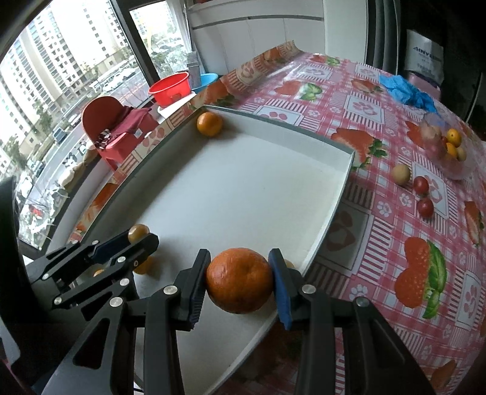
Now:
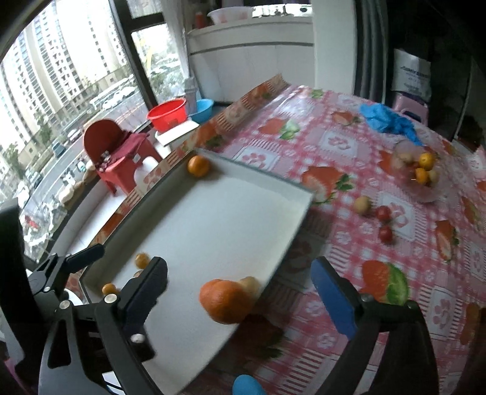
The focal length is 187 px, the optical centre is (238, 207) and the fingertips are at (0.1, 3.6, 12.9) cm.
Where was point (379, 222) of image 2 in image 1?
[417, 195]
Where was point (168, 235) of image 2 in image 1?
[174, 204]
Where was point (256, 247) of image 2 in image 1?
[288, 217]
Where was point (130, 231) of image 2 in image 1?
[127, 202]
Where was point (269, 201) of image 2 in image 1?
[298, 163]
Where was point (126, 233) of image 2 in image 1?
[121, 205]
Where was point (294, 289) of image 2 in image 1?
[336, 270]
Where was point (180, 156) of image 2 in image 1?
[187, 115]
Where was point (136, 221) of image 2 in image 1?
[134, 189]
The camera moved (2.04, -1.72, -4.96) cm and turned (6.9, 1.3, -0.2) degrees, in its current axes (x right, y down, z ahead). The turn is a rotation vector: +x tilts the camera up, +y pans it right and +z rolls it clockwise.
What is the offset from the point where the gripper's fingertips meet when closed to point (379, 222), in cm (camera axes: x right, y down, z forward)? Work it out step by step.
Same point in image 1: (417, 195)
Lens distortion: too large to triangulate
Depth ≈ 20.6 cm
Right of the camera ≈ 19.7 cm
Down from the camera ≈ 2.1 cm
From the fingertips = (right, down, depth) − fingertips = (19.7, 2.1, 20.6) − (0.1, 3.6, 12.9) = (19.6, -1.5, 7.7) cm
Would the fingertips close on that exact spot? no
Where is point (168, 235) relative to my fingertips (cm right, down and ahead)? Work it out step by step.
Same point in image 1: (174, 204)
Lens distortion: small
Without the rotation = (174, 204) rotated by (-6.9, -1.3, 0.2) degrees = (169, 226)
Parallax in y = 226 − 235 = -9 px, too small to triangulate
Depth ≈ 24.9 cm
Right of the camera ≈ -9.8 cm
Down from the camera ≈ 3.8 cm
From the fingertips = (right, down, depth) − fingertips = (-9.8, 3.8, 24.9) − (0.1, 3.6, 12.9) = (-9.9, 0.2, 12.0) cm
Would the fingertips close on that exact spot? no
